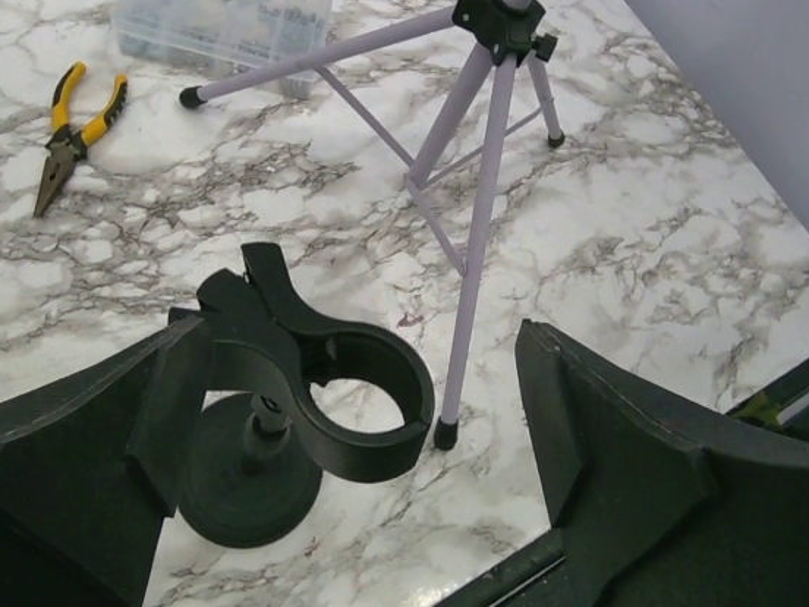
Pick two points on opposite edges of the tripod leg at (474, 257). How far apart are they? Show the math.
Real size ≈ 30.3 cm
Endpoints: (443, 449), (508, 59)
Size in the image = √((508 - 443)² + (449 - 59)²) = 395 px
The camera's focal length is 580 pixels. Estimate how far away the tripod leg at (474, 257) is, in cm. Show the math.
Distance from the camera = focal length · real size / size in the image = 580 · 30.3 / 395 = 44.5 cm
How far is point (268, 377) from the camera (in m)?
0.200
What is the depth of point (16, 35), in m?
0.545
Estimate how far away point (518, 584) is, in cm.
44.9
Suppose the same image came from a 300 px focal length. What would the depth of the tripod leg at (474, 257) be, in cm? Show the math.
Distance from the camera = focal length · real size / size in the image = 300 · 30.3 / 395 = 23.0 cm
